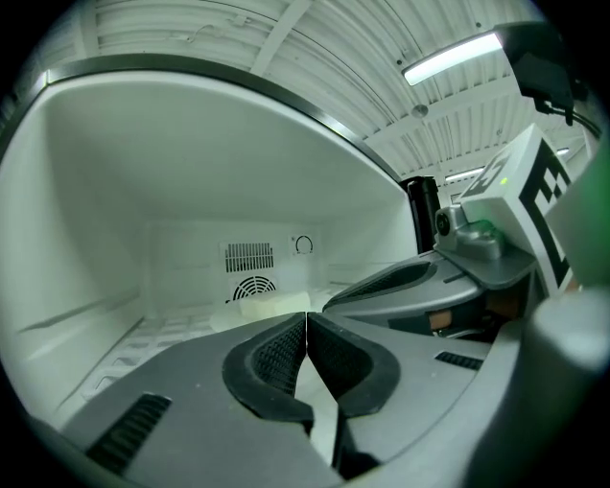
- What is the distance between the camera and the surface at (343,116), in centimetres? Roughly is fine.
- I'd say 202 centimetres.
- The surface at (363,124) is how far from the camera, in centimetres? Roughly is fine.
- It's about 219 centimetres away.
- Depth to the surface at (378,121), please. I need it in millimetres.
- Estimated at 2077 millimetres.
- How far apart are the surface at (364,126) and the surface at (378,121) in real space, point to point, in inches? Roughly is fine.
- 11 inches or so.
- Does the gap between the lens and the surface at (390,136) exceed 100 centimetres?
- yep
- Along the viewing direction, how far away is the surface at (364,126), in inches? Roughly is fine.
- Approximately 88 inches.
